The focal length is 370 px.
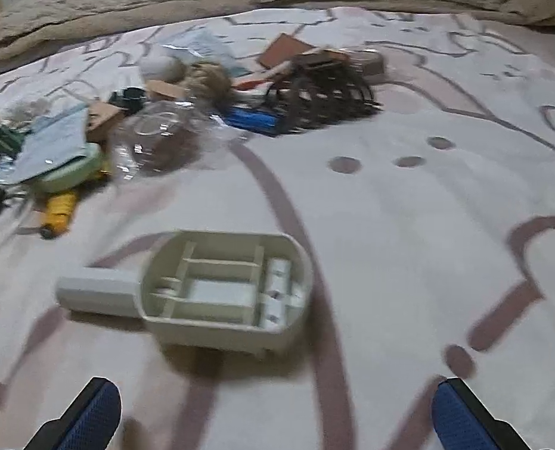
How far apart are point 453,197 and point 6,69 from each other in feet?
3.382

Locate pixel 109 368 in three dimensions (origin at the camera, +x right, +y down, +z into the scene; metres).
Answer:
(-0.066, 0.054, 0.124)

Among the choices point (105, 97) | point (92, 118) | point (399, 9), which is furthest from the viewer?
point (399, 9)

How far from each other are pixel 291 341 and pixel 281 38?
13.57 inches

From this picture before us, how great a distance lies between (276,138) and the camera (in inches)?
10.25

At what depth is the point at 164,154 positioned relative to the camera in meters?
0.229

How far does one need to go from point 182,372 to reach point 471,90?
0.375 m

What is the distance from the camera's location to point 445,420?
0.090 meters

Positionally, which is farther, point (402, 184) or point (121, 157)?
point (121, 157)

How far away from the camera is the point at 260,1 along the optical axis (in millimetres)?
719

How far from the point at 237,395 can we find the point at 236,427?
1.2 centimetres

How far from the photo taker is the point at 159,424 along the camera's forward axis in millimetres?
107

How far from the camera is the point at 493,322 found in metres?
0.126

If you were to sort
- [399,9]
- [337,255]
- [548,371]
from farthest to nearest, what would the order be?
[399,9]
[337,255]
[548,371]

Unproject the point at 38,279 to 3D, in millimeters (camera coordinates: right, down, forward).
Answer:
(-128, 25, 165)

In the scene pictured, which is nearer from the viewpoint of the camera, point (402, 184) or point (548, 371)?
point (548, 371)

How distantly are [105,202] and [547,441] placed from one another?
25.4 centimetres

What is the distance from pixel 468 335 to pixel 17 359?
0.629 feet

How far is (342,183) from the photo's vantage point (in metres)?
0.207

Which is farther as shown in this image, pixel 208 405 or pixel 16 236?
pixel 16 236

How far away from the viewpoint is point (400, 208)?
7.34 inches

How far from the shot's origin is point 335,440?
100 millimetres

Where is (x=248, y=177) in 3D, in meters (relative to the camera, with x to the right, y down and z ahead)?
(-0.017, -0.028, 0.219)
